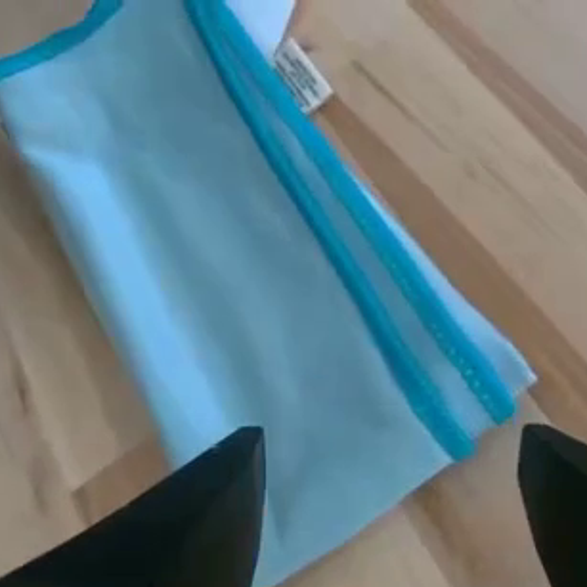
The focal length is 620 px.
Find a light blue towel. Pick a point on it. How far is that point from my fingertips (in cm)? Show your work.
Where the fingertips would meet: at (400, 455), depth ≈ 10.9 cm
Light blue towel: at (293, 327), depth ≈ 18.5 cm
Ahead = object depth − fingertip depth = 18.5 − 10.9 = 7.6 cm
Right of the fingertips ≈ -2.4 cm
Down from the fingertips ≈ -2.5 cm
Straight-line distance = √(ahead² + right² + down²) = √(7.6² + (-2.4)² + (-2.5)²) = 8.4 cm
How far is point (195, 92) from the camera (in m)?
0.213
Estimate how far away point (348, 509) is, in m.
0.170
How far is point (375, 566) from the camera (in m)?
0.164
